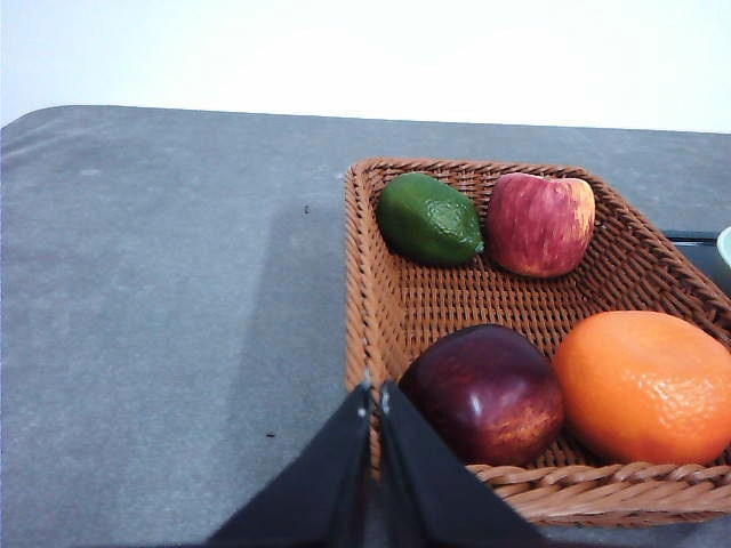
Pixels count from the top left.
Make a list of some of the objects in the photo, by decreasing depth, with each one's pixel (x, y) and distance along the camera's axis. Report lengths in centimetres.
1. green vegetable: [424, 219]; 34.9 cm
2. red apple: [537, 226]; 33.0 cm
3. brown wicker basket: [398, 307]; 32.3 cm
4. orange fruit: [636, 385]; 20.8 cm
5. red apple: [488, 393]; 19.7 cm

